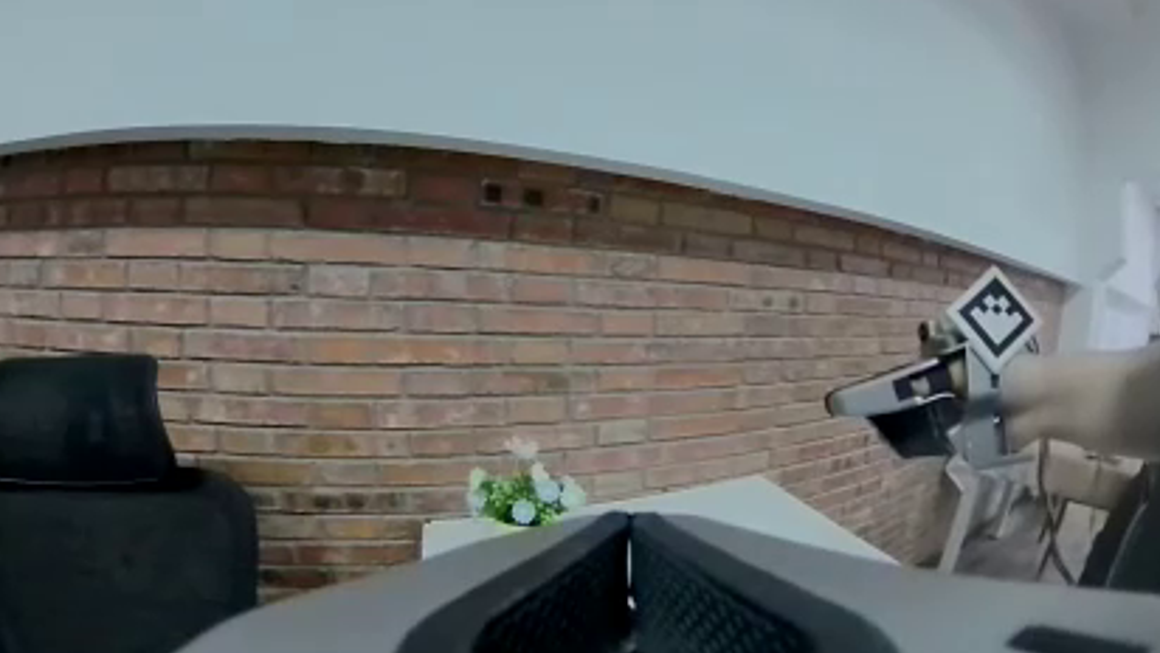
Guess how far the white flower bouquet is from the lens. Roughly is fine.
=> 62 cm
